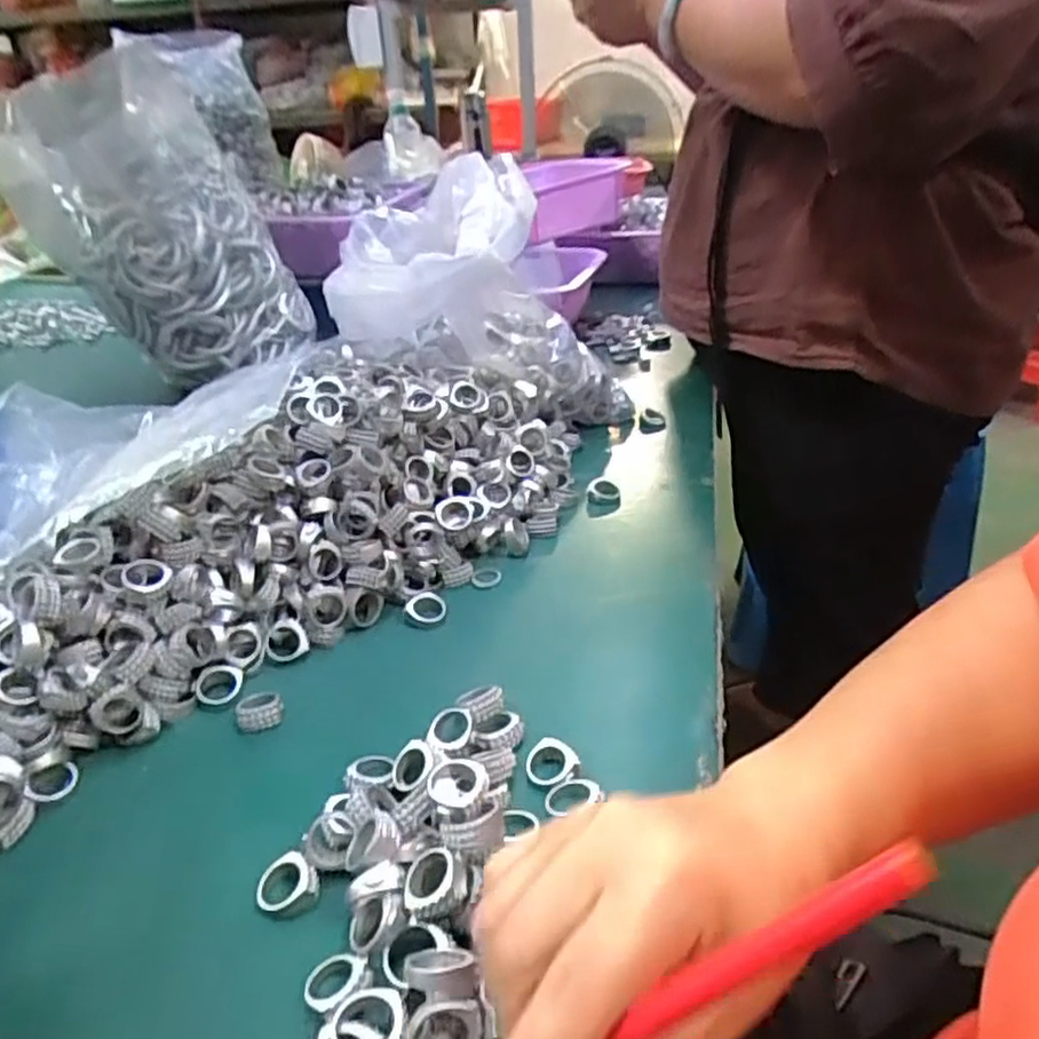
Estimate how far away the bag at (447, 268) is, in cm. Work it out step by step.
Edges: (323, 294), (540, 294)
True size ≈ 18.7 cm
Size in the image = 540 - 323 = 217 px
Focal length ≈ 780 px
Depth = focal length * true size / size in the image = 780 * 18.7 / 217 = 67.2 cm
